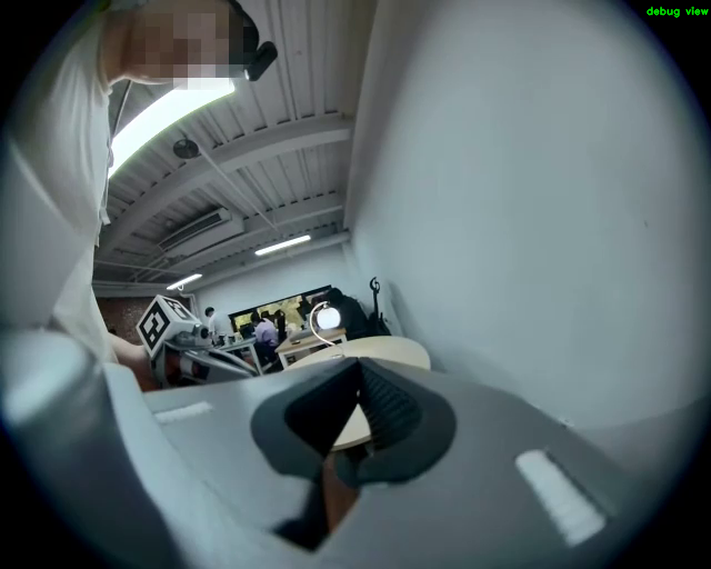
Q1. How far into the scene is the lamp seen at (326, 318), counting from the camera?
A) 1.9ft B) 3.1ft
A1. B)

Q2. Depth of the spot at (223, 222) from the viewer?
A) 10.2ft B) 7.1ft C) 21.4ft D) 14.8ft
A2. B)

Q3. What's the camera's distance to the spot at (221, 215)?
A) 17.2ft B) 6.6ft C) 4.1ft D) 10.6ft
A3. B)

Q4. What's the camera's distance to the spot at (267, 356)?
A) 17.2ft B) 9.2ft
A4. B)

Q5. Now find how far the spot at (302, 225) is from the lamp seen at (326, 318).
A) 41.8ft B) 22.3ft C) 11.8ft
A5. C)

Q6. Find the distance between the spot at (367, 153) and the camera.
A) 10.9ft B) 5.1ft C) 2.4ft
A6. B)

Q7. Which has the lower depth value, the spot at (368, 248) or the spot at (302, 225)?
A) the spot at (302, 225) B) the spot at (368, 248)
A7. B)

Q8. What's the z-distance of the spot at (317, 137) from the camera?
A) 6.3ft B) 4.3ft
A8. B)

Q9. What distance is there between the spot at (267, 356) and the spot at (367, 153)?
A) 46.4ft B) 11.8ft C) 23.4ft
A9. B)

